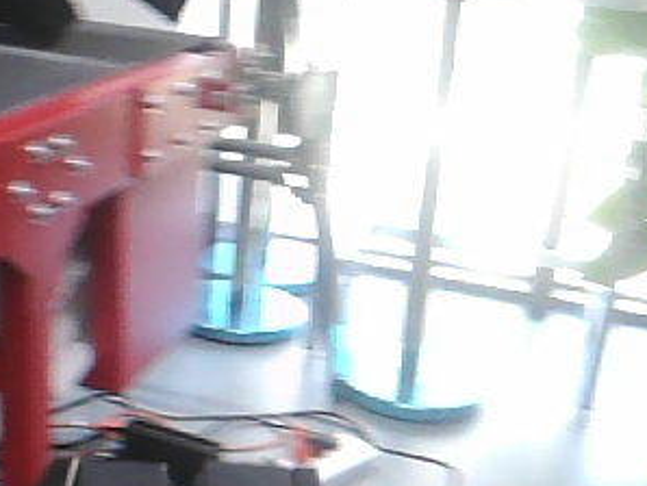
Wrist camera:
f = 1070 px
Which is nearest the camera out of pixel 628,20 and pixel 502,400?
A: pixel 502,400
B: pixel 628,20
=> B
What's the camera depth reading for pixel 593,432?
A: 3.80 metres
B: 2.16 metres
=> B
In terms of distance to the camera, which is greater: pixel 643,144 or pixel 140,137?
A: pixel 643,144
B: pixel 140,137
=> A
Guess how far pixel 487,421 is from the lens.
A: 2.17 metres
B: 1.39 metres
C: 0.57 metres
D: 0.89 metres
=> A
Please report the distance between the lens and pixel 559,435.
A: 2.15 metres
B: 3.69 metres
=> A
